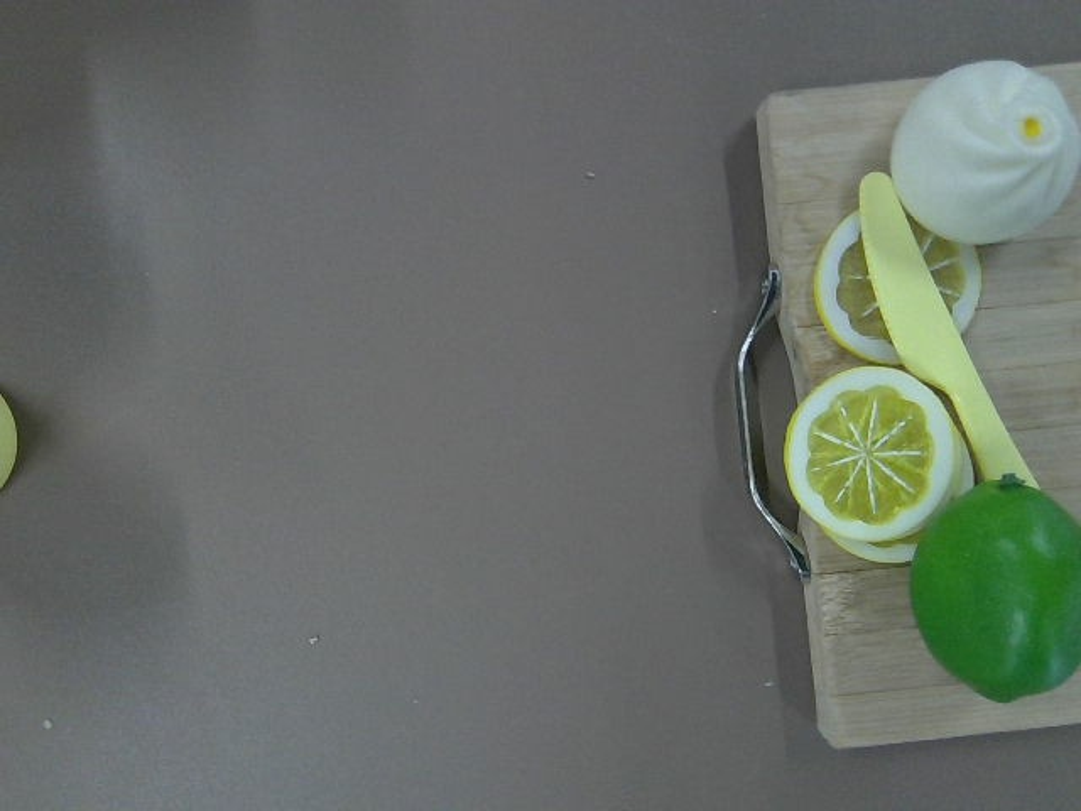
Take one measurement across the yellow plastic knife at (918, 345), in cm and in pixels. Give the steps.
Physical span ≈ 2.2 cm
Edges: (899, 355), (955, 328)
Span in the image = √((955 − 899)² + (355 − 328)²) = 62 px
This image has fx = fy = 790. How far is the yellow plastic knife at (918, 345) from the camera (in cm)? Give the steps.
Distance from the camera = focal length × physical span / span in the image = 790 × 2.2 / 62 = 28.0 cm
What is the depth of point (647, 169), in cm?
29.5
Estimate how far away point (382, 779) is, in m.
0.296
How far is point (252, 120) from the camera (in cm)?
29.7
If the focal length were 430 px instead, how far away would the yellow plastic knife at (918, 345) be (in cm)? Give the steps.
Distance from the camera = focal length × physical span / span in the image = 430 × 2.2 / 62 = 15.3 cm
